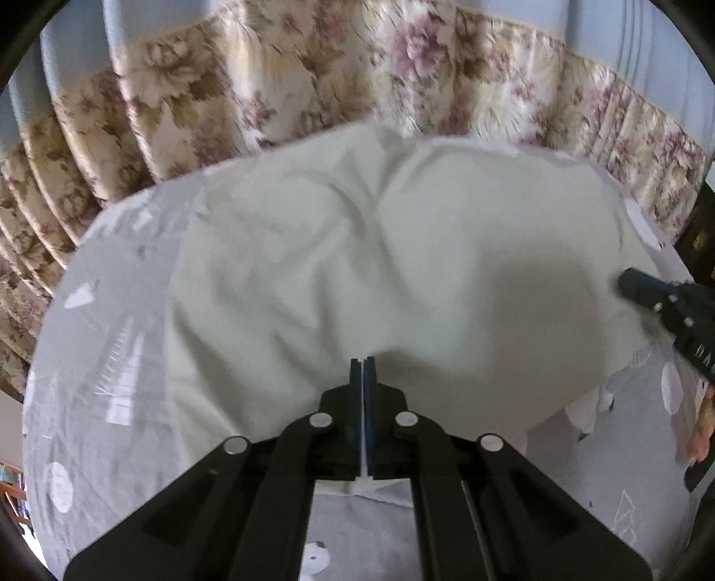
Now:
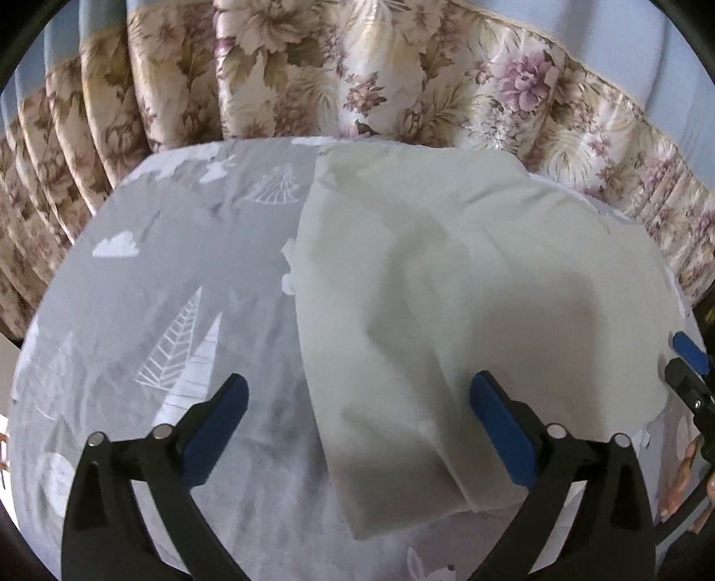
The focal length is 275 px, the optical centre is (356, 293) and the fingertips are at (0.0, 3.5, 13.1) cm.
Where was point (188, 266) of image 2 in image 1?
[123, 300]
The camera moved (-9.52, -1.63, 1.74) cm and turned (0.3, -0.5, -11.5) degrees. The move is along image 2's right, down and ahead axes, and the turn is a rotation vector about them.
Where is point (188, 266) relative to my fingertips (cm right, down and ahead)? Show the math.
Match in image 1: (123, 300)
Lens distortion: too large to triangulate
Depth by eye ~ 18.1 cm
Right of the camera ~ -12.8 cm
Down from the camera ~ -2.1 cm
From the fingertips = (right, down, depth) - fingertips = (-12.8, -2.1, 18.1) - (0.0, 3.5, 13.1) = (-12.8, -5.6, 5.0) cm
Is that point where the fingertips would close? no
